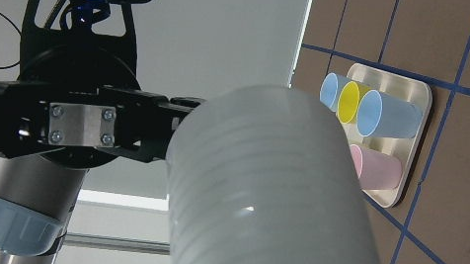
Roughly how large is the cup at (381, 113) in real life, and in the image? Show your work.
Real size ≈ 10.1 cm
Edge pixels: (358, 112), (422, 116)
Size in the image = √((422 − 358)² + (116 − 112)²) = 64 px
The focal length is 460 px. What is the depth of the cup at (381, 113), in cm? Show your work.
Distance = focal length × real size ÷ size in the image = 460 × 10.1 ÷ 64 = 72.6 cm
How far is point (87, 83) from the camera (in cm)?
26.9
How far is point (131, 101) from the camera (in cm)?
23.6
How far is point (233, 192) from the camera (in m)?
0.122
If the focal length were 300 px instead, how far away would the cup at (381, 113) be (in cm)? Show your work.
Distance = focal length × real size ÷ size in the image = 300 × 10.1 ÷ 64 = 47.3 cm
